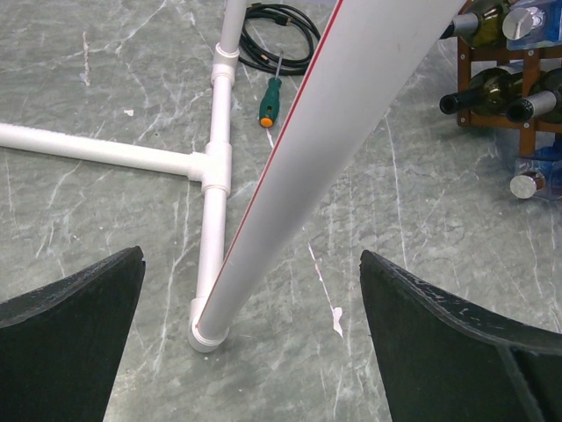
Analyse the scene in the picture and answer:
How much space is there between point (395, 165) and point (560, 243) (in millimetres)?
295

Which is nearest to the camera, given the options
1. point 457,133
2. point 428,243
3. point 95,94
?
point 95,94

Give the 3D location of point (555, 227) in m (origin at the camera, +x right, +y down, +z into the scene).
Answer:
(0.444, 0.026, 0.625)

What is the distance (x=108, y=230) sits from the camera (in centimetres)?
39.4

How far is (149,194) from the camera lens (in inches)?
16.86

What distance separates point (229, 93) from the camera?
0.51 meters

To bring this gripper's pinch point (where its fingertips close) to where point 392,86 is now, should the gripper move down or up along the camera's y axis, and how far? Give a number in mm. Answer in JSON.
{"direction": "up", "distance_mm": 49}

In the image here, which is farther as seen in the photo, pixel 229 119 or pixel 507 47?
pixel 507 47

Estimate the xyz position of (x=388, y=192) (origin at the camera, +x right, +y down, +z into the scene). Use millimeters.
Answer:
(153, -27, 548)

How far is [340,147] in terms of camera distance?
115 millimetres

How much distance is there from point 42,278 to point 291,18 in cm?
57.1

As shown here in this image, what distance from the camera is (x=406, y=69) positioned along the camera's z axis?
0.296ft

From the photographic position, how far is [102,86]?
1.583 feet

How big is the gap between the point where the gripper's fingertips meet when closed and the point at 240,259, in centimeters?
4.2

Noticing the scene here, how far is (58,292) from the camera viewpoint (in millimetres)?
94

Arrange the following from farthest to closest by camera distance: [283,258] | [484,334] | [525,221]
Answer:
1. [525,221]
2. [283,258]
3. [484,334]

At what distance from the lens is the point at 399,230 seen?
51.9 centimetres

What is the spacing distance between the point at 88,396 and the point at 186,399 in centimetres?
27.1

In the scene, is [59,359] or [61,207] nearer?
[59,359]

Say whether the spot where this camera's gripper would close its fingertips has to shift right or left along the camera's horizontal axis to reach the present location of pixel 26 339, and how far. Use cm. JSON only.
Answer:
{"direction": "left", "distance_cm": 3.9}

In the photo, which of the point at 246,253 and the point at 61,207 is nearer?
the point at 246,253

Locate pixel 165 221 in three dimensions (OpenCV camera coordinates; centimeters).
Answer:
(-13.0, 1.1, 41.9)

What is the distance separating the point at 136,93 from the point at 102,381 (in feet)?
1.50

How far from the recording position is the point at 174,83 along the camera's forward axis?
20.61 inches

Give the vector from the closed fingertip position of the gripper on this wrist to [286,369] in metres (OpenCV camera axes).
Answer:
(0.018, 0.142, 0.233)

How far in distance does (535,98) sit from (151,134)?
479mm

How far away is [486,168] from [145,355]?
596 millimetres
